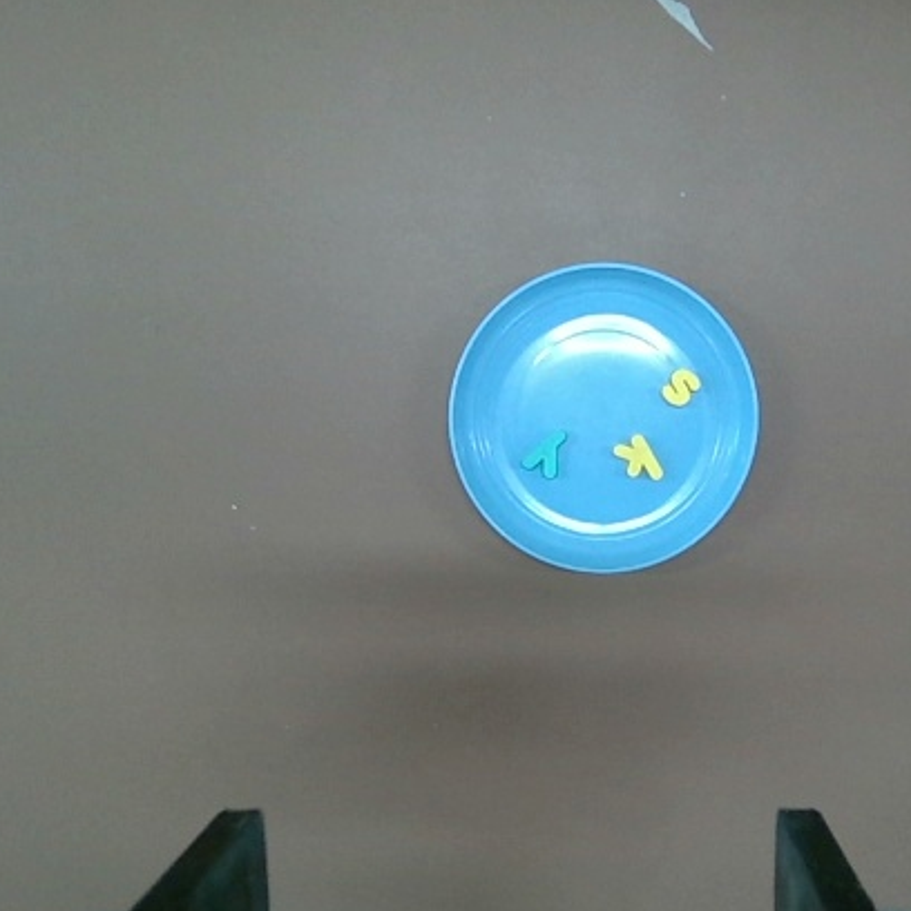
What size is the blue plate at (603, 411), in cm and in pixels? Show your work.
True span ≈ 19.7 cm
Edge pixels: (449, 418), (758, 418)
Span in pixels = 758 - 449 = 309 px
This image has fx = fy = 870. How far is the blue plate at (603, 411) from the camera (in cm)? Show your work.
Depth = focal length * true span / span in pixels = 870 * 19.7 / 309 = 55.5 cm
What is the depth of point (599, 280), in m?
0.549
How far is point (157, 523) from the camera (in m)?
0.574
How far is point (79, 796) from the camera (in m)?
0.597
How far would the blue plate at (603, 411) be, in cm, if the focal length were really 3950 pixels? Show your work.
Depth = focal length * true span / span in pixels = 3950 * 19.7 / 309 = 251.8 cm
